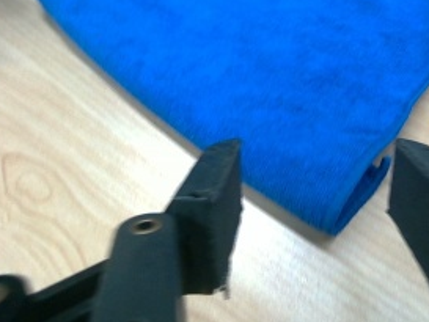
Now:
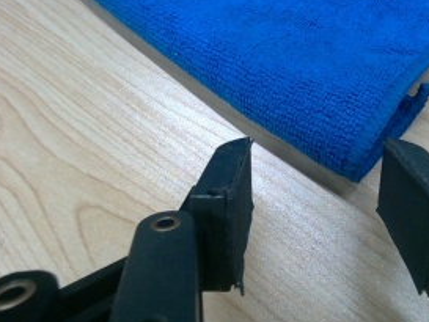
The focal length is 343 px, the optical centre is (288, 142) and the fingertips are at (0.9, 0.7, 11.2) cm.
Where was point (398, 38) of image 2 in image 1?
[365, 120]
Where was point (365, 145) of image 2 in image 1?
[337, 207]
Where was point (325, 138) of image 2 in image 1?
[307, 201]
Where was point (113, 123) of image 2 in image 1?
[141, 190]
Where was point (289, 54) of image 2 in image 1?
[280, 135]
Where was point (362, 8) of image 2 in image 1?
[338, 95]
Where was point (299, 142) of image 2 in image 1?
[288, 205]
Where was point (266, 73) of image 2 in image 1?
[262, 152]
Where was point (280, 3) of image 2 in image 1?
[274, 93]
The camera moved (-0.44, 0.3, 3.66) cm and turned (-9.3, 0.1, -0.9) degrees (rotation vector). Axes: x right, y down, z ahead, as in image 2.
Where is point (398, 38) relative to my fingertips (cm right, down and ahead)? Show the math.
Match in image 1: (365, 120)
Lens distortion: small
Without the rotation = (365, 120) rotated by (9.3, -0.1, 0.9) degrees = (367, 64)
Shift in x = 367 - 398 = -31 px
Pixels from centre = 367 - 288 = 79 px
Depth = (focal length · move right - pixels from centre · move ahead) / shift = (343 · (-0.44) - 79 · 3.66) / (-31) = (-150.92 - 289.14) / (-31) = -440.06 / (-31) = 14.2 cm
Right of the camera = (x - centre x) · depth / focal length = (398 - 288) · 14.2 / 343 = 4.6 cm
Down from the camera = (y - centre y) · depth / focal length = (38 - 142) · 14.2 / 343 = -4.3 cm
Offset = (right, down, depth) - fingertips = (4.6, -4.3, 14.2) - (0.9, 0.7, 11.2) = (3.7, -5.0, 3.0) cm
Between the fingers? no
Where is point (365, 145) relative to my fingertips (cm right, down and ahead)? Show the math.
Match in image 1: (337, 207)
Lens distortion: small
Without the rotation = (337, 207) rotated by (9.3, -0.1, 0.9) degrees = (335, 151)
Shift in x = 335 - 365 = -30 px
Pixels from centre = 335 - 288 = 47 px
Depth = (focal length · move right - pixels from centre · move ahead) / shift = (343 · (-0.44) - 47 · 3.66) / (-30) = (-150.92 - 172.02) / (-30) = -322.94 / (-30) = 10.8 cm
Right of the camera = (x - centre x) · depth / focal length = (365 - 288) · 10.8 / 343 = 2.4 cm
Down from the camera = (y - centre y) · depth / focal length = (145 - 142) · 10.8 / 343 = 0.1 cm
Offset = (right, down, depth) - fingertips = (2.4, 0.1, 10.8) - (0.9, 0.7, 11.2) = (1.5, -0.6, -0.4) cm
Between the fingers? yes
